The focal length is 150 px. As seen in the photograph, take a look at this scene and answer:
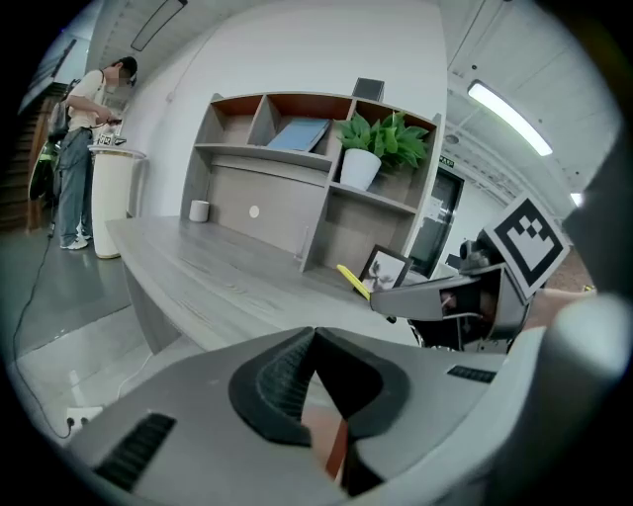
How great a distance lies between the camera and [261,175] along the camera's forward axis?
0.555 metres

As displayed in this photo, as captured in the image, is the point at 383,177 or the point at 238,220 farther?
the point at 238,220

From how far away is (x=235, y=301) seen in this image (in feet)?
0.789

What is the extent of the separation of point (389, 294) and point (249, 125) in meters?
0.799

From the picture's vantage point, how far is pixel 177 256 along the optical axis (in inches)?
11.49

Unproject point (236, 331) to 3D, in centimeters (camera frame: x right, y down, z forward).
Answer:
(-11.1, 12.0, 18.4)

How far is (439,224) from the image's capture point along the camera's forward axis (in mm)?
2646

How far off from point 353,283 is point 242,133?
762 millimetres

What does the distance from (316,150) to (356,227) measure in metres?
0.321

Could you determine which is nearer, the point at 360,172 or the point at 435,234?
the point at 360,172

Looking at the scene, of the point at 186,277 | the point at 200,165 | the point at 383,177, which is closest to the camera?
the point at 186,277

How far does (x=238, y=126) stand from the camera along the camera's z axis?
21.03 inches

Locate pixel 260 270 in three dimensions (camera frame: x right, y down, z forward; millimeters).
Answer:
(-142, 58, 380)

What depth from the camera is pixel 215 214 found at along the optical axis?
0.647 metres

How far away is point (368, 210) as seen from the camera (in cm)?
49.0

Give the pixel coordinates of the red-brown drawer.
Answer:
[335, 448]

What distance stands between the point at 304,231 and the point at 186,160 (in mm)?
891

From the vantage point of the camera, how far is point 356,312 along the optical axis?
12.74 inches
